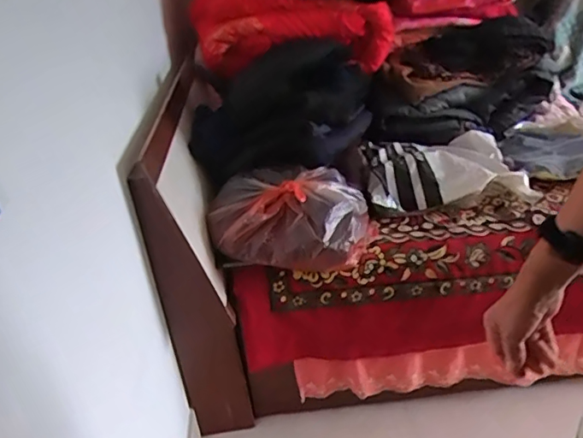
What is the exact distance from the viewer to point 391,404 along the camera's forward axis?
1.47 metres

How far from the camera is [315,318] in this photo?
1.37 m

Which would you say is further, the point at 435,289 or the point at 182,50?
the point at 182,50

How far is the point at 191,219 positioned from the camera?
3.917 ft

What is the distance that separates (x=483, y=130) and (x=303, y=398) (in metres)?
1.03

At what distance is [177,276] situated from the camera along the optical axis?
1.31 meters

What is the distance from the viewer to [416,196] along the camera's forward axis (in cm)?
140.9

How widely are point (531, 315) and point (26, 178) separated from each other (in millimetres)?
825

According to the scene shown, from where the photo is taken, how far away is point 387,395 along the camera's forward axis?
4.772 feet

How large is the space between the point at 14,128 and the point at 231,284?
61.7 centimetres

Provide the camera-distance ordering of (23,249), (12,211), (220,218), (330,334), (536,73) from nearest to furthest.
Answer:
(12,211), (23,249), (220,218), (330,334), (536,73)

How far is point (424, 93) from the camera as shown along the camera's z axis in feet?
5.66

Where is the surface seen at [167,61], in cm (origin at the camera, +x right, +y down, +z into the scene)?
(-42.7, -54.1, 176.6)

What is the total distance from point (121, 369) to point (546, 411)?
1.09 meters

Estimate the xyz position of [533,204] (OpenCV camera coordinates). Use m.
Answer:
(0.646, -0.038, 1.373)

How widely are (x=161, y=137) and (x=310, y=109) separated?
1.246 ft

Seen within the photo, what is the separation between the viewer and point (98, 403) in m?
1.27

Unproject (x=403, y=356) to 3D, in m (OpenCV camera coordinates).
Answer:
(0.302, 0.372, 1.396)

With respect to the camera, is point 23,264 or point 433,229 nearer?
point 23,264

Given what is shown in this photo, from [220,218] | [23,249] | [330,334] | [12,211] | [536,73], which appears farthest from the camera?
[536,73]

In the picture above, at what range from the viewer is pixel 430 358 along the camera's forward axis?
1.40 meters

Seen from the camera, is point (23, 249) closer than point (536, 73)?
Yes

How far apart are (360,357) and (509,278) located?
434 mm
